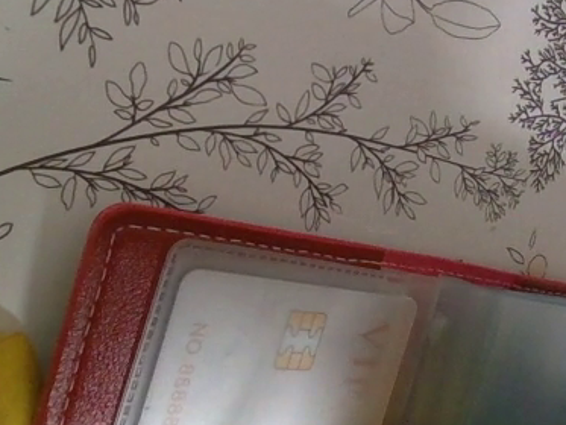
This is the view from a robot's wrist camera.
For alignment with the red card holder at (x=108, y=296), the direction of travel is left.
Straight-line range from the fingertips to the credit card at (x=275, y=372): 2.4 centimeters.
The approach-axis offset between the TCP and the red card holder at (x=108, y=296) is 0.6 centimeters.
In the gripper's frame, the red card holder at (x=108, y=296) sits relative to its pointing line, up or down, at 0.5 centimeters up.
